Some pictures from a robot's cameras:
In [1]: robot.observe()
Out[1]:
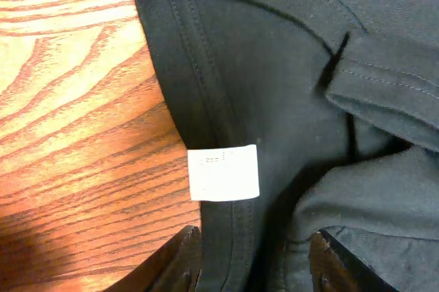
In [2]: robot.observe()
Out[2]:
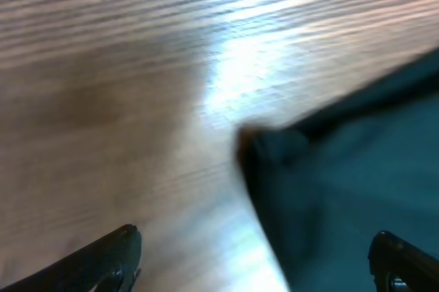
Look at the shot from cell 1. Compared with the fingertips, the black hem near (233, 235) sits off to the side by 1 centimetre left.
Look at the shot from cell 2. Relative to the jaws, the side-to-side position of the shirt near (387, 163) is 9 centimetres right.
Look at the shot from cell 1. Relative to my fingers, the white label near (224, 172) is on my left.
